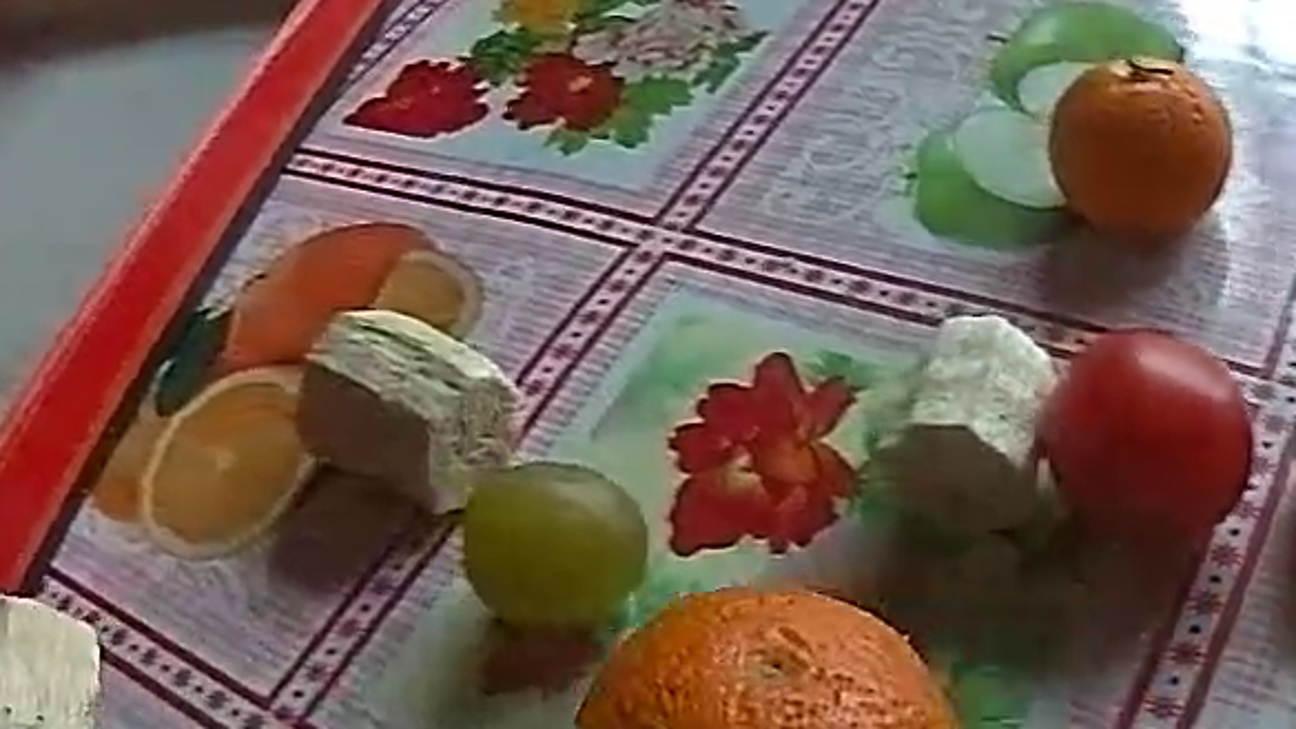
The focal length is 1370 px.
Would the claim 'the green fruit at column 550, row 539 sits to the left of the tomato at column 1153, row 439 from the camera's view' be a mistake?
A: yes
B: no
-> B
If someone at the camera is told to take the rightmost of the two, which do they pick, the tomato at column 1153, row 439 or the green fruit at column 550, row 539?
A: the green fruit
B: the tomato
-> B
